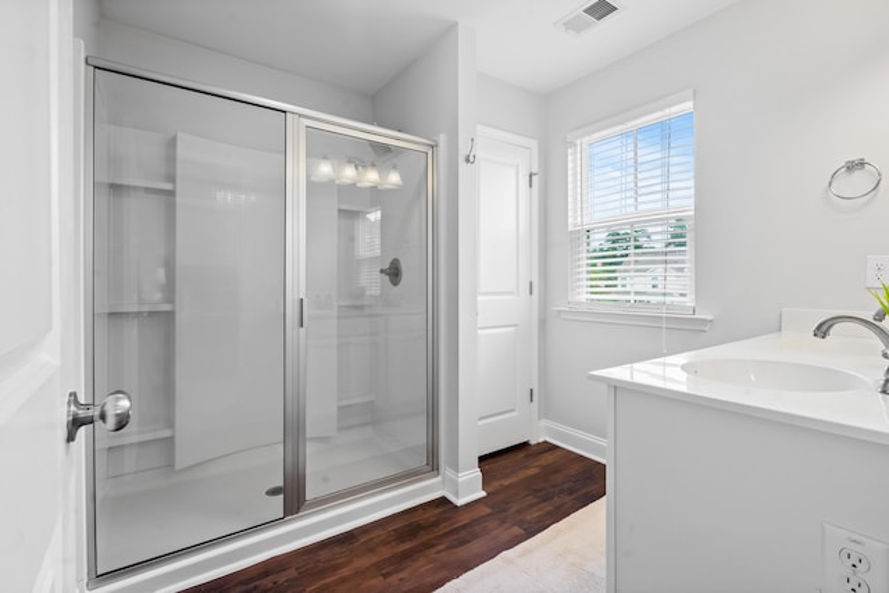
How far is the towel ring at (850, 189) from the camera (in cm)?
176.5
